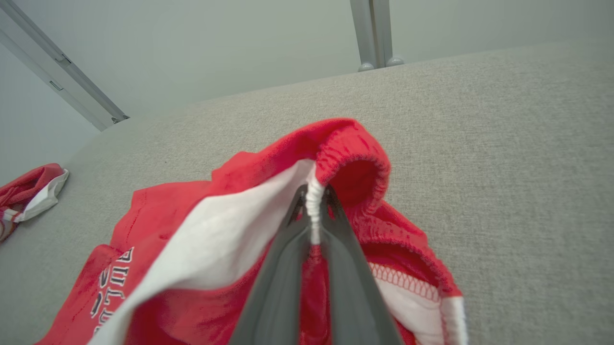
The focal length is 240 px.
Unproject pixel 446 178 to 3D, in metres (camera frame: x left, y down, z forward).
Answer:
(-0.093, 0.004, 0.156)

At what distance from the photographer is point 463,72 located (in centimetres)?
23.3

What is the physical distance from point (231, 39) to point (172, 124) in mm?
354

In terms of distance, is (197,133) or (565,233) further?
(197,133)

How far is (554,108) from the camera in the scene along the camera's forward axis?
0.17 meters

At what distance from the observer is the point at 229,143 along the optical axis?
270mm

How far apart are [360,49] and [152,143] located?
0.48 metres

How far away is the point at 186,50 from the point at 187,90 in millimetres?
151

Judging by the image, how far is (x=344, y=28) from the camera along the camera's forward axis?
519 mm

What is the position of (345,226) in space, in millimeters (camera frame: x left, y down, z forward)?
(-13, 18, 77)

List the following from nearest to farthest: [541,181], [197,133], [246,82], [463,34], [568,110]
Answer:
[541,181] → [568,110] → [197,133] → [463,34] → [246,82]

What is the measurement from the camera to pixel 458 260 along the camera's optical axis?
12.3cm

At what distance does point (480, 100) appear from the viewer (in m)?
0.20

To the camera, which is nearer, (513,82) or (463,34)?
(513,82)

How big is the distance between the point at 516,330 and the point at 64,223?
17.06 inches

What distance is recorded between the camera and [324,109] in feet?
0.85

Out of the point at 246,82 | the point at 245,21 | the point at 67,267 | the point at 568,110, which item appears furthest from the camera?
the point at 246,82

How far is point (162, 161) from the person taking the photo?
294 mm

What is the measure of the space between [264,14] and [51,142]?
0.78m

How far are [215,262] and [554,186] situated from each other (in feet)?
0.60

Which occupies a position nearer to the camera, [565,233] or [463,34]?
[565,233]

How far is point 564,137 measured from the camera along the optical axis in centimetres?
15.0

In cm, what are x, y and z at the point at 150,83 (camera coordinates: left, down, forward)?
(52.9, -30.0, 79.0)
